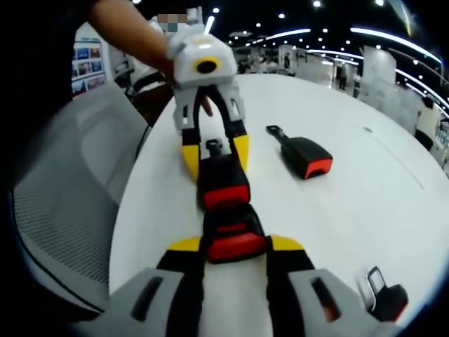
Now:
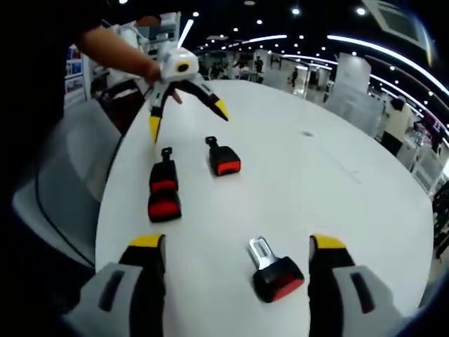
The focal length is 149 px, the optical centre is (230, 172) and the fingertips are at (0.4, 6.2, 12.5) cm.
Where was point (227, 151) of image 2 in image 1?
[307, 144]
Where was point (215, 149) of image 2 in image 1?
[289, 142]
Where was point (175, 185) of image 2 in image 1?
[247, 192]
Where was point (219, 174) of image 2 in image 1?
[307, 176]
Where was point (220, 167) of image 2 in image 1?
[310, 166]
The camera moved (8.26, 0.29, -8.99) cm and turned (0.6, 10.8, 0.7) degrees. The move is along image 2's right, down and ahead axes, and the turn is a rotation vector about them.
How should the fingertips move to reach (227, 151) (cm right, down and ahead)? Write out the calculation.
Match in image 1: (307, 144)
Lens distortion: too large to triangulate
Depth by eye ~ 29.5 cm
Right of the camera ~ -0.5 cm
Down from the camera ~ -4.3 cm
Offset = (right, down, depth) - fingertips = (-0.5, -4.3, 29.5) - (0.4, 6.2, 12.5) = (-0.9, -10.5, 17.0) cm
If I closed now, would that point be between the fingertips? no
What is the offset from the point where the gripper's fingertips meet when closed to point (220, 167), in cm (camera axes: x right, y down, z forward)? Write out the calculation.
Match in image 1: (310, 166)
Lens distortion: too large to triangulate
Depth by eye ~ 26.6 cm
Right of the camera = (x - centre x) * depth / focal length = (220 - 230) * 26.6 / 149 = -1.8 cm
Down from the camera = (y - centre y) * depth / focal length = (167 - 172) * 26.6 / 149 = -0.9 cm
Offset = (right, down, depth) - fingertips = (-1.8, -0.9, 26.6) - (0.4, 6.2, 12.5) = (-2.2, -7.1, 14.1) cm
If I closed now, would that point be between the fingertips? no
